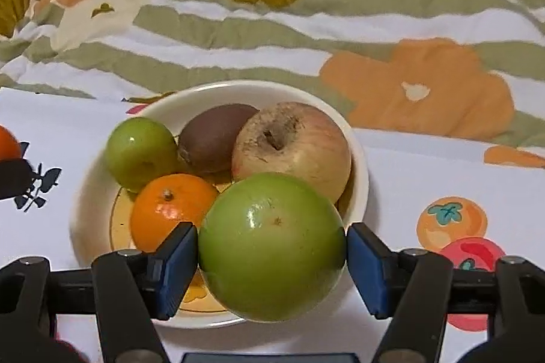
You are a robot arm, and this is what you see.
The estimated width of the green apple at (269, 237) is 4 cm.
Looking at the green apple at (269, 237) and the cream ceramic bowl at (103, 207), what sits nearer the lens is the green apple.
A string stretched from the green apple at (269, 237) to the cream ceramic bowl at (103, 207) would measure 22 cm.
